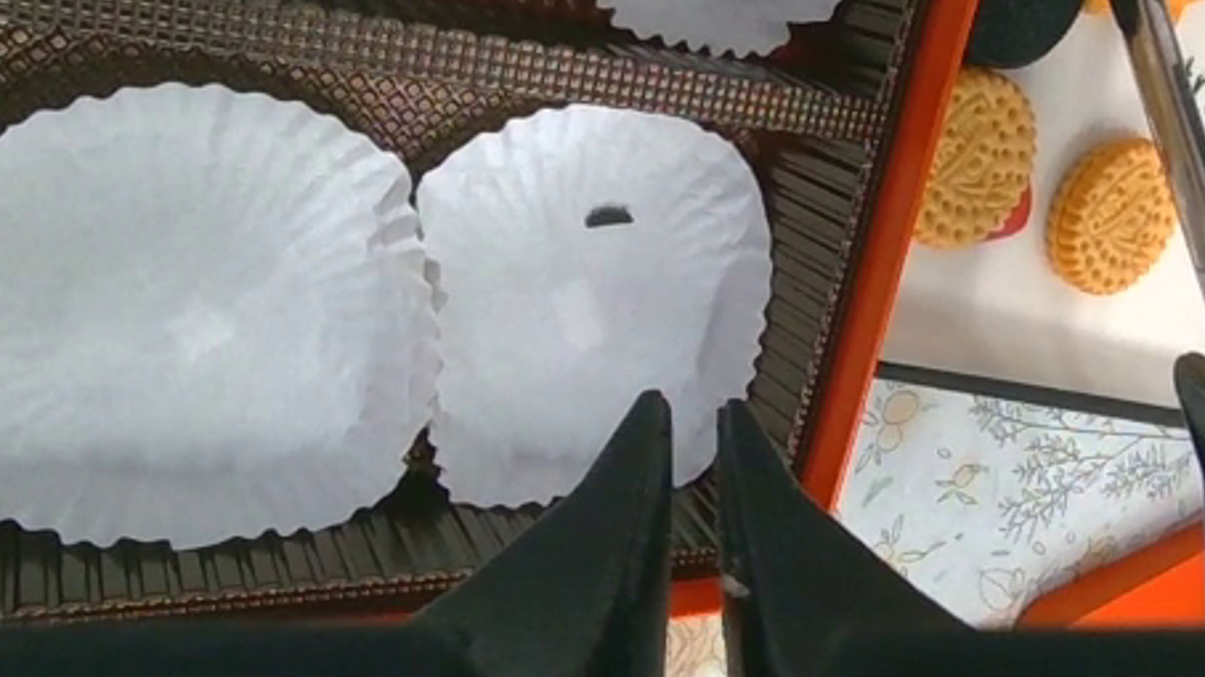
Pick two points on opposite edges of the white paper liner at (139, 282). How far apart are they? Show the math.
True size ≈ 8.2 cm
Endpoints: (111, 98), (179, 544)
Apparent size = √((179 - 111)² + (544 - 98)²) = 451 px
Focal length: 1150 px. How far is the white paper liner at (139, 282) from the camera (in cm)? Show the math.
Depth = focal length × true size / apparent size = 1150 × 8.2 / 451 = 20.9 cm
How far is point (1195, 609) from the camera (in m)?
0.442
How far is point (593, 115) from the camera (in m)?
0.245
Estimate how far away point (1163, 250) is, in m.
0.352
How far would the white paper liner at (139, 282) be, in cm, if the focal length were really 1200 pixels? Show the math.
Depth = focal length × true size / apparent size = 1200 × 8.2 / 451 = 21.8 cm
